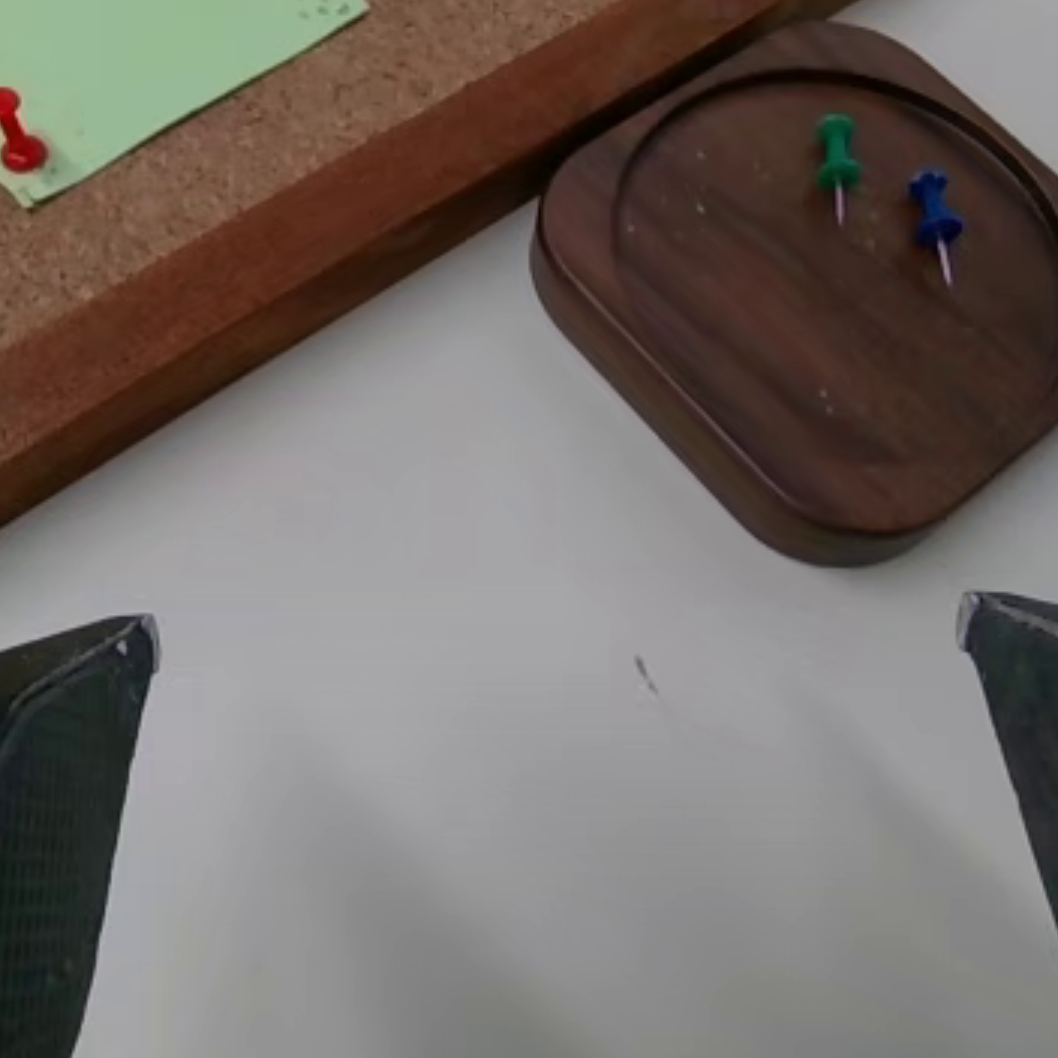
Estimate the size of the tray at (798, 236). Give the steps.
True size: about 8.6 cm
Endpoints: (670, 97), (1008, 464)
Size in the image = sqrt((1008 - 670)^2 + (464 - 97)^2) = 499 px
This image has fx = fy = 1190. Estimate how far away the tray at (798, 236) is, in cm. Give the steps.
Distance from the camera = focal length * true size / size in the image = 1190 * 8.6 / 499 = 20.5 cm
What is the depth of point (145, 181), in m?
0.198
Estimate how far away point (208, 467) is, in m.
0.190
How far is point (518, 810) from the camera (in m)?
0.173
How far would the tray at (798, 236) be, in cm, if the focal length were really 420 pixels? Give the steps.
Distance from the camera = focal length * true size / size in the image = 420 * 8.6 / 499 = 7.2 cm
